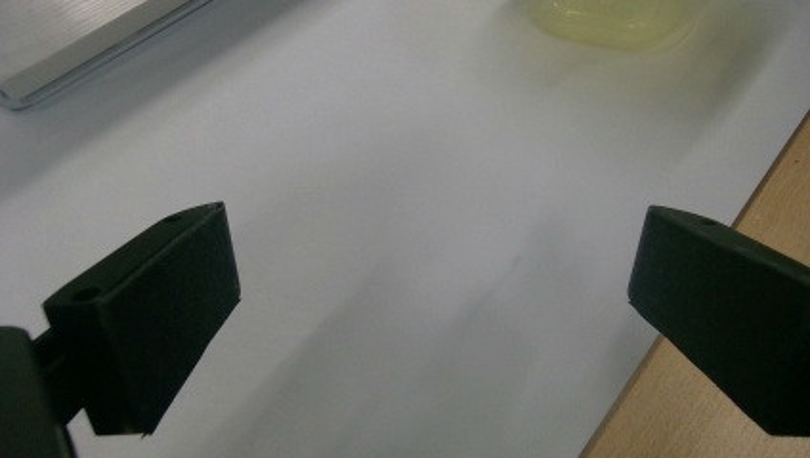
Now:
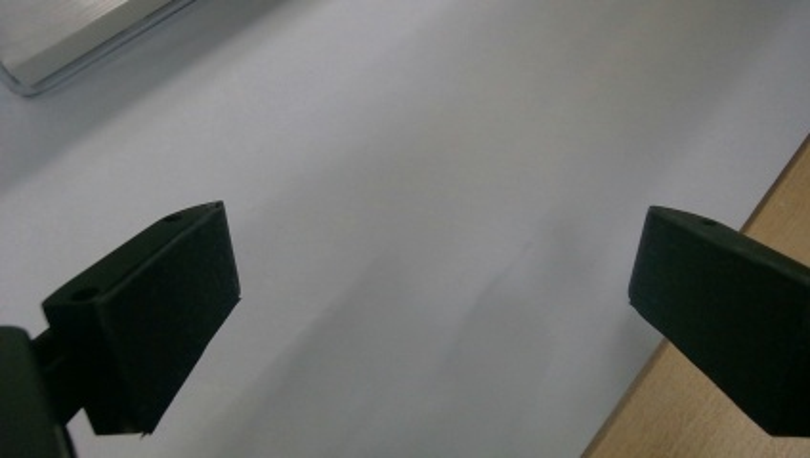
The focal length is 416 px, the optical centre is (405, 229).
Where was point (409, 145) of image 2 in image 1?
[401, 161]
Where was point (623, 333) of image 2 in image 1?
[611, 344]
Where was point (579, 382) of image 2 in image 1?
[570, 393]
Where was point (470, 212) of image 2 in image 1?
[462, 227]
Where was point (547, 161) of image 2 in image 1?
[535, 176]
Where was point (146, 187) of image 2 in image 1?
[138, 203]
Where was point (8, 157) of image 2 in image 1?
out of view
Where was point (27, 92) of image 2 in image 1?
[16, 106]
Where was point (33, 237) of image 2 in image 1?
[22, 254]
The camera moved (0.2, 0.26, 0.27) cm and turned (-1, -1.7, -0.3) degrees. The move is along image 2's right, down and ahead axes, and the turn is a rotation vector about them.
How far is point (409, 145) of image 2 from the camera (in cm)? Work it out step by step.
Same point in image 1: (401, 161)
Lens distortion: small
Without the rotation = (401, 161) rotated by (1, 1.7, 0.3) degrees = (414, 154)
Disparity in y = 154 − 145 = 9 px, too small to triangulate
Estimated depth ≈ 15.5 cm
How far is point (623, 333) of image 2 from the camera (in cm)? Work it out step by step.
Same point in image 1: (611, 344)
Lens distortion: small
Without the rotation = (611, 344) rotated by (1, 1.7, 0.3) degrees = (625, 339)
Disparity in y = 339 − 333 = 6 px, too small to triangulate
Estimated depth ≈ 11.7 cm
